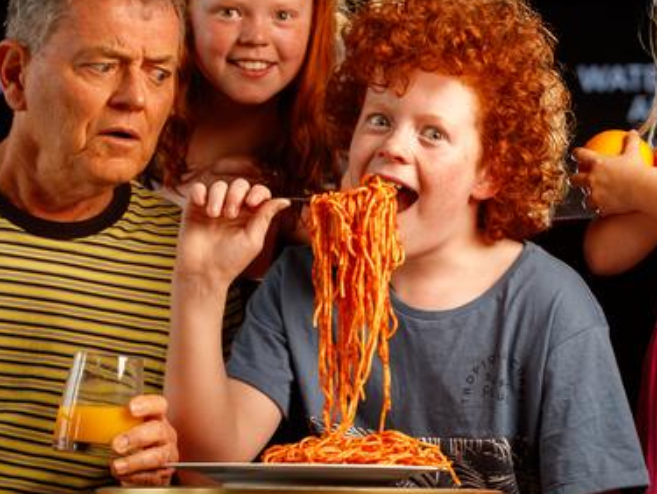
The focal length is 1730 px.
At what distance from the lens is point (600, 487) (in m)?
2.43

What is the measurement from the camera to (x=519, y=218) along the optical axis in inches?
105

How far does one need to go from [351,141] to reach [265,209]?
36 centimetres

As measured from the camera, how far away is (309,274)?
2.71m

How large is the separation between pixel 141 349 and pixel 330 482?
69 centimetres

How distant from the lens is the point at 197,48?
3.45 meters

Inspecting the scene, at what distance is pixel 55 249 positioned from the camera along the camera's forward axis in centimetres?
276

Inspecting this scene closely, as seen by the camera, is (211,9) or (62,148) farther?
(211,9)

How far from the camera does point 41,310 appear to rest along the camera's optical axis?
2729mm

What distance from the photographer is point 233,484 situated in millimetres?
2190

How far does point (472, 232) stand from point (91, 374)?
2.22 ft

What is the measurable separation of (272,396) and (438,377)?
0.84 feet

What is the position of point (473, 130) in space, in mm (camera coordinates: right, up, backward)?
(221, 177, -2618)

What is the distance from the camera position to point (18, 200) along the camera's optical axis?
281cm

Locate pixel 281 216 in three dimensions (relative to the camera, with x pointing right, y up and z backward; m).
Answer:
(-0.09, 0.06, -3.18)

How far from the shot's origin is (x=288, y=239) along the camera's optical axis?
315 cm

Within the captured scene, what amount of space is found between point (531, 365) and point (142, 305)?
64 centimetres

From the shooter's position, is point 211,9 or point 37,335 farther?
point 211,9

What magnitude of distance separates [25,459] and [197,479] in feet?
1.08

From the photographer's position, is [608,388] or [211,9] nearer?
[608,388]

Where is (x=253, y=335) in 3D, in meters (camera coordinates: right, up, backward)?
(-0.12, -0.14, -2.67)
